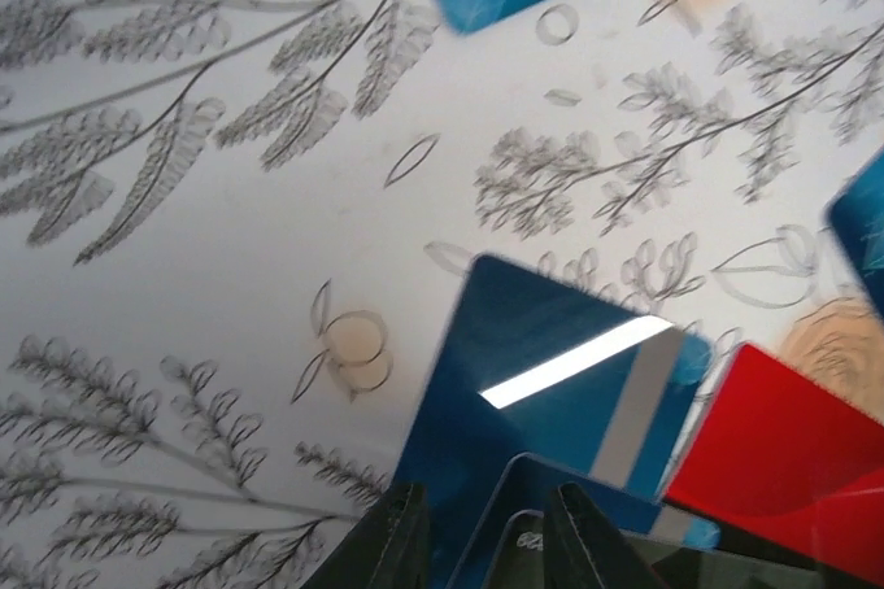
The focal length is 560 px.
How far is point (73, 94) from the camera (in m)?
0.07
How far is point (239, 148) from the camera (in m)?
0.08
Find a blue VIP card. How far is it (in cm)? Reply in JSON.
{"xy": [565, 382], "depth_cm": 10.4}
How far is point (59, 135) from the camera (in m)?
0.07
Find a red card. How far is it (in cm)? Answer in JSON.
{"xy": [821, 492], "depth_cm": 13.0}
